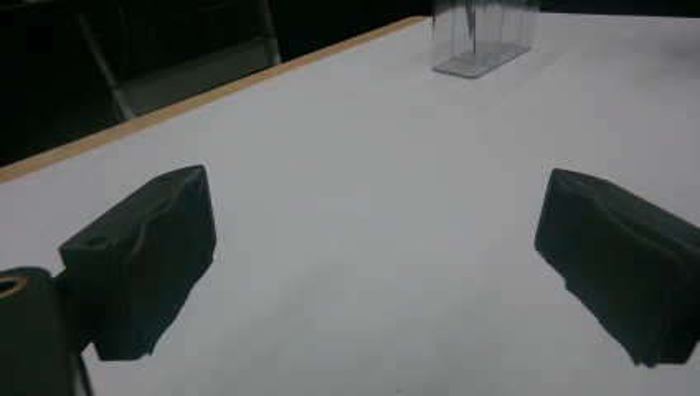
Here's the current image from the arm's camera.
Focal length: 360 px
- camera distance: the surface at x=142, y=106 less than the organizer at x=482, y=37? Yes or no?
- No.
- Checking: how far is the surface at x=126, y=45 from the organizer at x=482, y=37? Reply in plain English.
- Approximately 1.658 meters.
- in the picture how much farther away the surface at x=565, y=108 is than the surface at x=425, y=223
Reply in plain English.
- Approximately 0.098 meters.
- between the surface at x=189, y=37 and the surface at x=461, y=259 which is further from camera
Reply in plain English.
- The surface at x=189, y=37 is the farther one.
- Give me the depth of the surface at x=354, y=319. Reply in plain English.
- That's 0.170 meters.
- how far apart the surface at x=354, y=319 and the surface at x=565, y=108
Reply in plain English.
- Just about 0.275 meters.
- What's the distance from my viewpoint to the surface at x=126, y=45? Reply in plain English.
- Roughly 1.517 meters.
